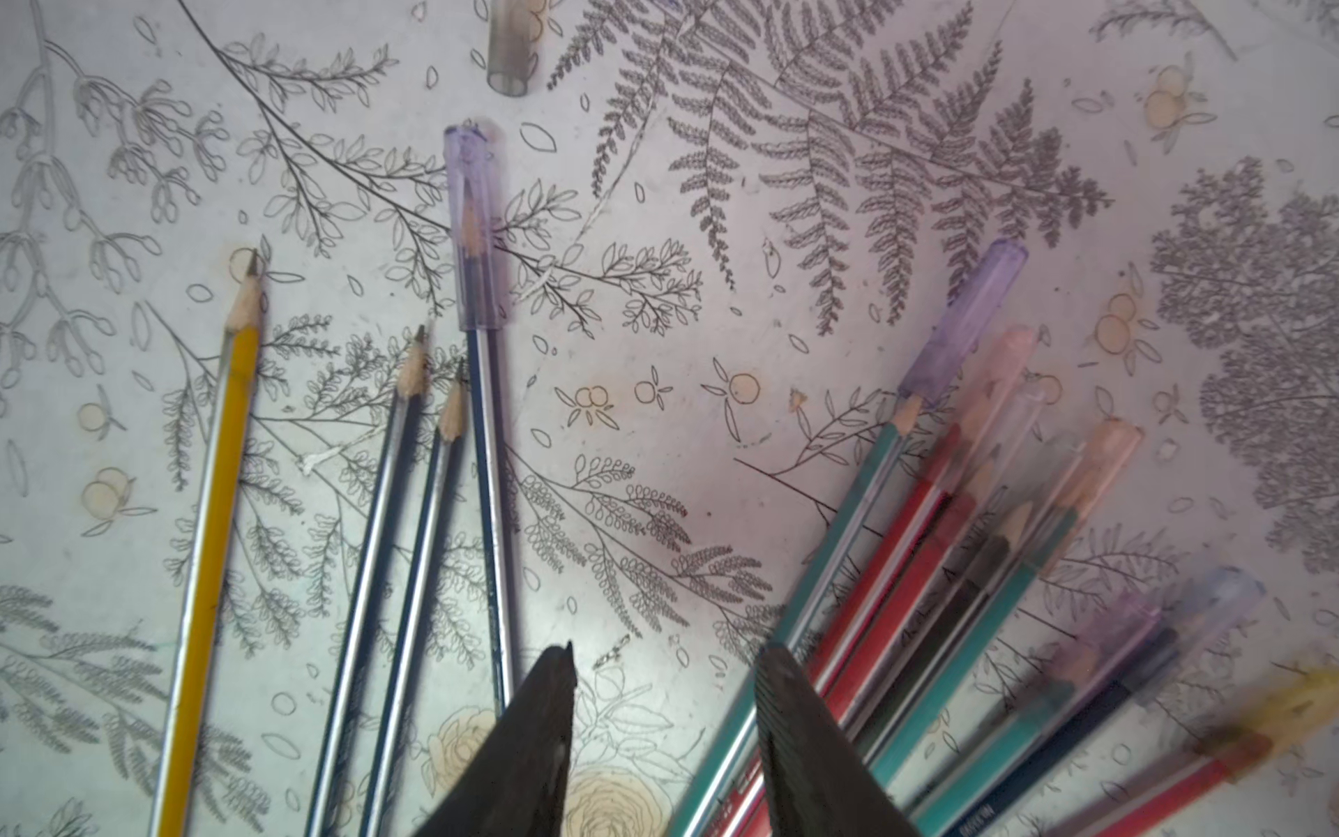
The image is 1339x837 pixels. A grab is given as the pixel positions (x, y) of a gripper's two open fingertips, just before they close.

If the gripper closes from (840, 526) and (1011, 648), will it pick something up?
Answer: Yes

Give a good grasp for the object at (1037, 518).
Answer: [[846, 514], [1008, 658]]

